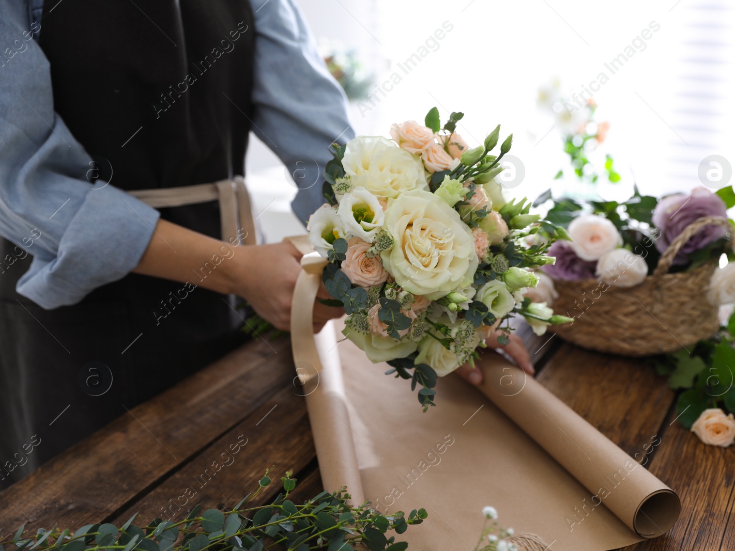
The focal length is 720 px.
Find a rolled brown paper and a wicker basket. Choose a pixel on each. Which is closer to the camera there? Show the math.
Rolled brown paper: pixel (581, 450), depth ≈ 74.4 cm
Wicker basket: pixel (643, 307), depth ≈ 94.0 cm
Compare the depths: 74.4 < 94.0
Closer: rolled brown paper
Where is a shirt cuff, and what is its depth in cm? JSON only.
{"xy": [92, 249], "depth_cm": 79.0}
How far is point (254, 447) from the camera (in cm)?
80.1
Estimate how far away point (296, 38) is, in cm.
98.4
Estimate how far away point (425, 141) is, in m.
0.709
